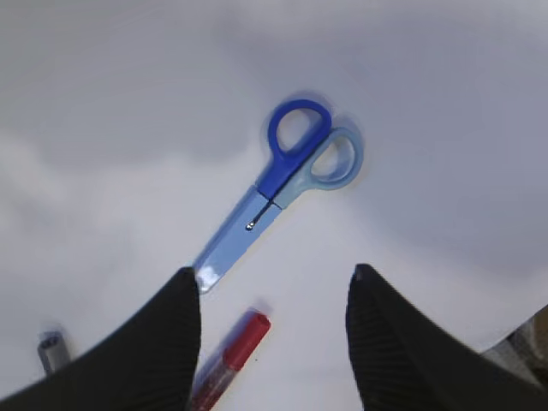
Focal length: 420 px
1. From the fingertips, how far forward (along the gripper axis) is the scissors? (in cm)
approximately 10.2 cm
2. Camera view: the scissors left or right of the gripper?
right
